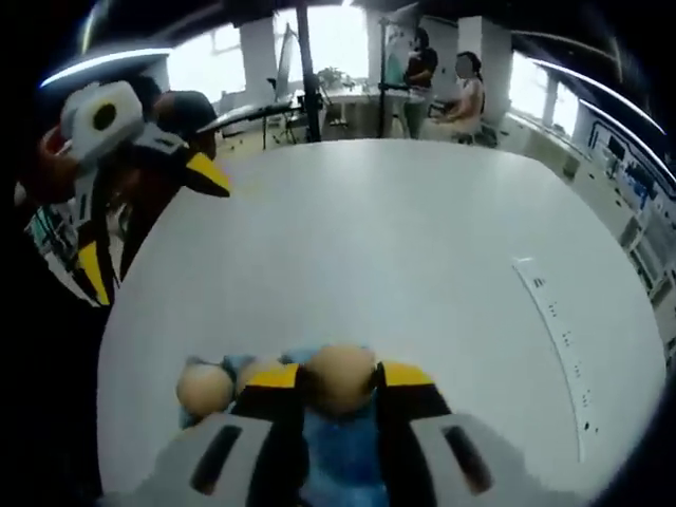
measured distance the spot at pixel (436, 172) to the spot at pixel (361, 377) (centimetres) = 40.6
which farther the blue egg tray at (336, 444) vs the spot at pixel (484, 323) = spot at pixel (484, 323)
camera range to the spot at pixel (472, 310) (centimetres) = 18.6
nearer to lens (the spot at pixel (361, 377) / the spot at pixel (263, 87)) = spot at pixel (361, 377)
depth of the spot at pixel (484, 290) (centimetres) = 19.9
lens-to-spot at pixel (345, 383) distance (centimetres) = 9.4
